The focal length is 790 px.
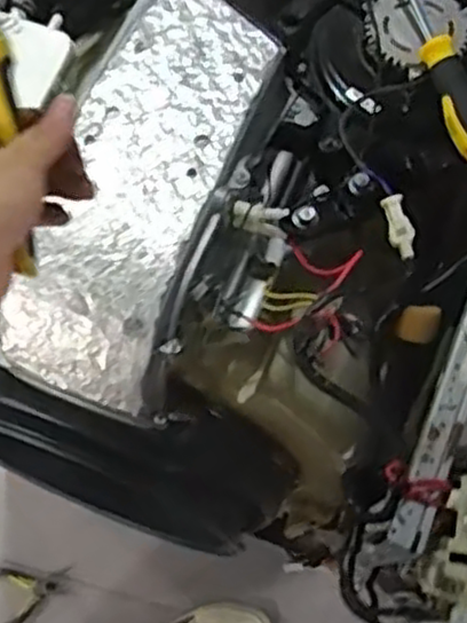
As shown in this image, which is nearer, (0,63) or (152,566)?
(0,63)

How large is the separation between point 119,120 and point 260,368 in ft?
0.70

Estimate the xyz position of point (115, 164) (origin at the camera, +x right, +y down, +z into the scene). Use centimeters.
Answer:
(-8.4, -10.4, 56.9)

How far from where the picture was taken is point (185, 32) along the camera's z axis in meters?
0.61

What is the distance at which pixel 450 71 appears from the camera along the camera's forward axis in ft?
1.91

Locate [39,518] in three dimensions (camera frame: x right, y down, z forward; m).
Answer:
(-0.317, 0.337, 1.266)

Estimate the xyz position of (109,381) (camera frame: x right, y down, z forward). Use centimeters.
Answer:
(-9.1, 5.2, 57.6)

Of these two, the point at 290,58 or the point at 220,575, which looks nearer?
the point at 290,58

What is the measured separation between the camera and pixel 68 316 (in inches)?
21.91

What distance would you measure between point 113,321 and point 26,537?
0.84m

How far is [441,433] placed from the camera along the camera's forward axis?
503 millimetres

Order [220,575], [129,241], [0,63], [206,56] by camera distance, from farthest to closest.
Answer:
[220,575]
[206,56]
[129,241]
[0,63]

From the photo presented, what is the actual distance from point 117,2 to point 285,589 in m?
0.90

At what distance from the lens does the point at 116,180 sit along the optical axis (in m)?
0.56

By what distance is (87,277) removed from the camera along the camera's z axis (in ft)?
1.80

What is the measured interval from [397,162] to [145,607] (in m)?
0.91

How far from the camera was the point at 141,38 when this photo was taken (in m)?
0.61

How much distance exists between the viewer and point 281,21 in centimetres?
63.2

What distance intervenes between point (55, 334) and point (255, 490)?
11.27 inches

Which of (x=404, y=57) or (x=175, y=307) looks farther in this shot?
(x=404, y=57)

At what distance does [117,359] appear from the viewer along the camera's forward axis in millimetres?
559

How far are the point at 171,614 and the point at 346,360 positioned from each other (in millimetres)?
775

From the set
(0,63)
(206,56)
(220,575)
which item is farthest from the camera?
(220,575)
